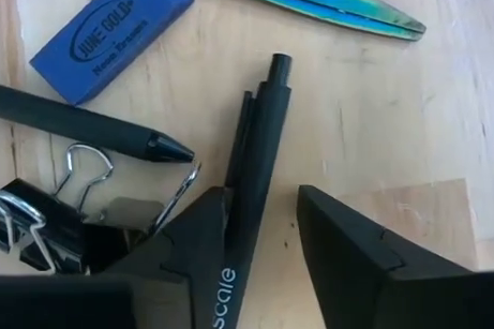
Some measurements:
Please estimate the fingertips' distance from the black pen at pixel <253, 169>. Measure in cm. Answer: around 3.1cm
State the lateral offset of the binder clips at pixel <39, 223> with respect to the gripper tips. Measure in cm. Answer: left: 5.4cm
